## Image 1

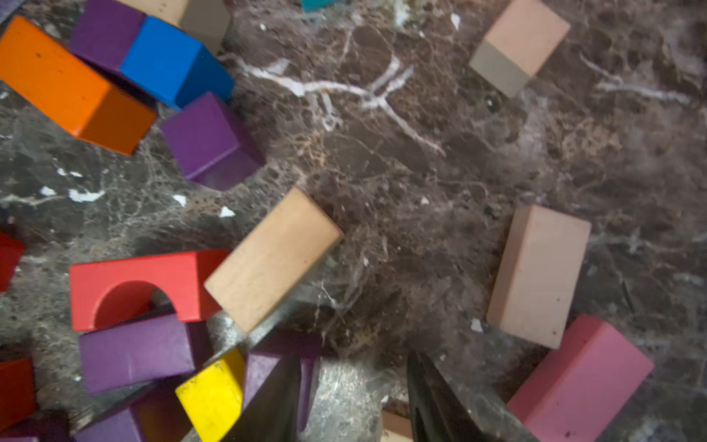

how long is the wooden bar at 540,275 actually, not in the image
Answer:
About 5.9 centimeters.
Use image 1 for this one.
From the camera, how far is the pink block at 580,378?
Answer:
About 11.6 centimeters.
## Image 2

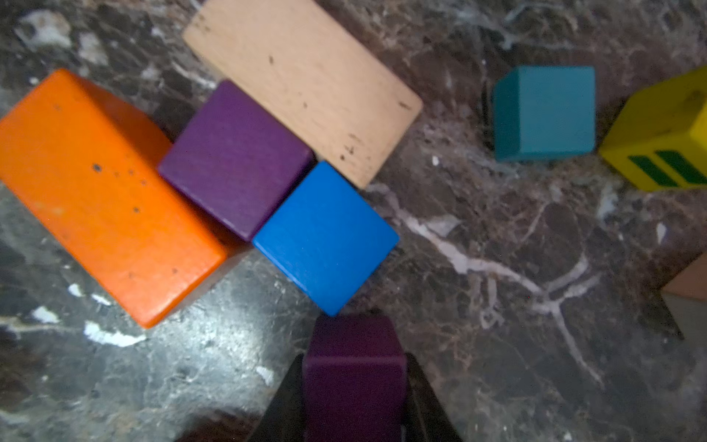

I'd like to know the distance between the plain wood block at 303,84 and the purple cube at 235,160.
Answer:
About 2.6 centimeters.
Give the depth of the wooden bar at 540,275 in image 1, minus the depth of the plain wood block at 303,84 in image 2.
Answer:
5.2 centimeters.
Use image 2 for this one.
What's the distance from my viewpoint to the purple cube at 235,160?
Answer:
About 6.6 centimeters.
